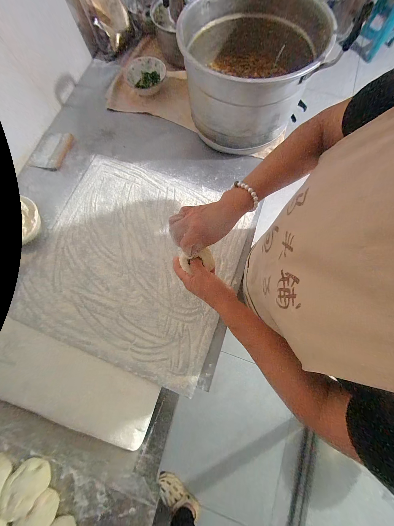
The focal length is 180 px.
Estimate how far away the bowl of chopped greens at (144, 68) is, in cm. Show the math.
Endpoints: (125, 72), (166, 72)
Actual span: about 14.7 cm
Span in the image = 166 - 125 = 41 px
Depth = focal length * actual span / span in the image = 180 * 14.7 / 41 = 64.5 cm
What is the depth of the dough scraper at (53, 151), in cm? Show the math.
Endpoints: (61, 133), (41, 169)
Actual span: about 14.1 cm
Span in the image = sqrt((61 - 41)^2 + (169 - 133)^2) = 41 px
Depth = focal length * actual span / span in the image = 180 * 14.1 / 41 = 61.9 cm
